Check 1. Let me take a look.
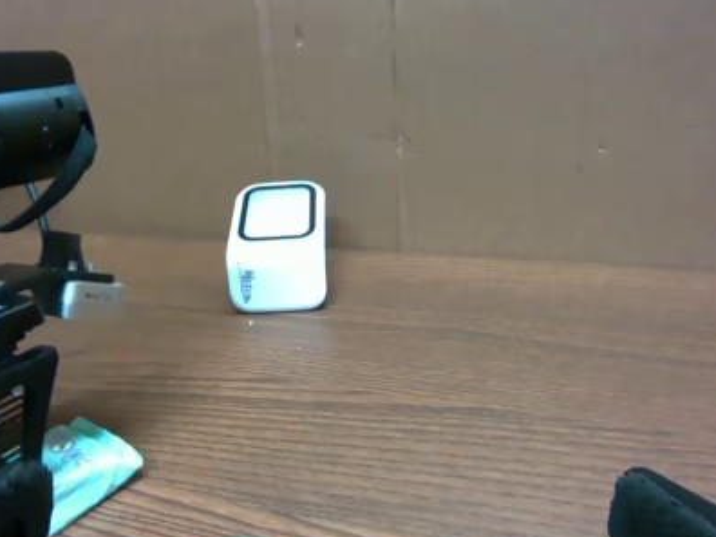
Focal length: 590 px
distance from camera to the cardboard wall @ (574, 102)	21 in.
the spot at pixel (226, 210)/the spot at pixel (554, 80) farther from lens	The spot at pixel (226, 210).
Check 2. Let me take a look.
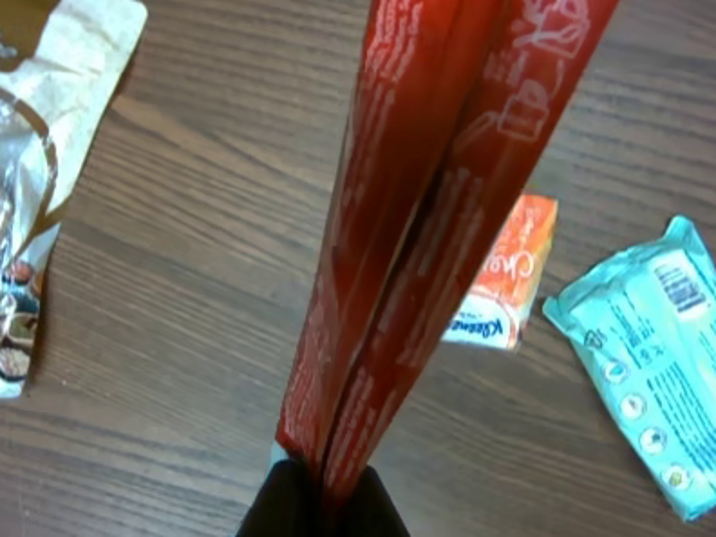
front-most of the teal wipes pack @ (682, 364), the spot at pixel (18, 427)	The teal wipes pack @ (682, 364).
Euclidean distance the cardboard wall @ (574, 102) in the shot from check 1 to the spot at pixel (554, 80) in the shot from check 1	1 in.
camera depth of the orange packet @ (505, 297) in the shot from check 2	11 in.
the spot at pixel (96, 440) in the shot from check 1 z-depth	14 in.
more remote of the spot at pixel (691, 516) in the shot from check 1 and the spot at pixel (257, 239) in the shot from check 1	The spot at pixel (257, 239) in the shot from check 1.
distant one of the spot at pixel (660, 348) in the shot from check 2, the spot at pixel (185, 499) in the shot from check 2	The spot at pixel (185, 499) in the shot from check 2.
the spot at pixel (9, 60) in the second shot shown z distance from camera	11 in.
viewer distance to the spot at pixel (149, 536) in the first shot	12 in.
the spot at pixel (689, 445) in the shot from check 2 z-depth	11 in.
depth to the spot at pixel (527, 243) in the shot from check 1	24 in.
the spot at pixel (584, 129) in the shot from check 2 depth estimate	11 in.
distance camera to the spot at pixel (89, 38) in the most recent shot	12 in.
